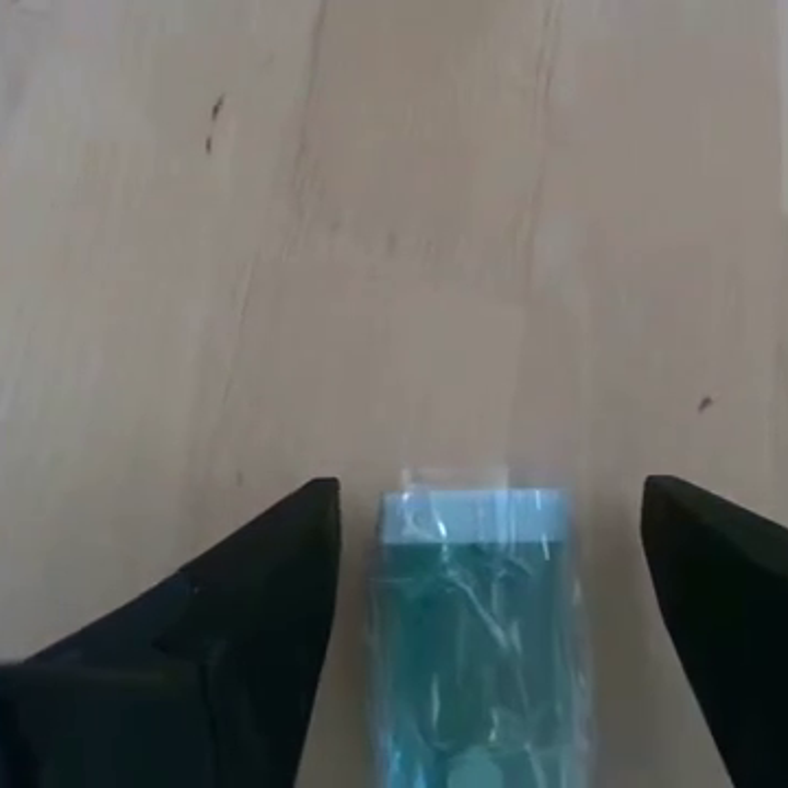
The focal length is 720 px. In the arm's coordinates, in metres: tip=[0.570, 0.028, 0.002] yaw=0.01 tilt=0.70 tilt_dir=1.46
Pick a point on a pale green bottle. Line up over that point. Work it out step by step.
Pale green bottle: pixel (476, 624)
Going straight down, the gripper lands at: (494, 517)
Gap right in the image ~ -0.003 m
Gap up in the image ~ -0.016 m
Image right, in the arm's axes = (cos(yaw), sin(yaw)) = (cos(0.01), sin(0.01)) = (1.000, 0.010)
Image up, in the arm's axes = (-sin(yaw), cos(yaw)) = (-0.010, 1.000)
Move = gap right * image right + gap up * image up = -0.003 * (1.000, 0.010) + (-0.016) * (-0.010, 1.000) = (-0.003, -0.016) m
Target = tip + move = (0.570, 0.028) + (-0.003, -0.016) = (0.567, 0.012) m
Distance to move = sqrt((-0.003)**2 + (-0.016)**2) = 0.016 m
Lined up before moving (within 0.02 m)? 0.016 < 0.02, so yes
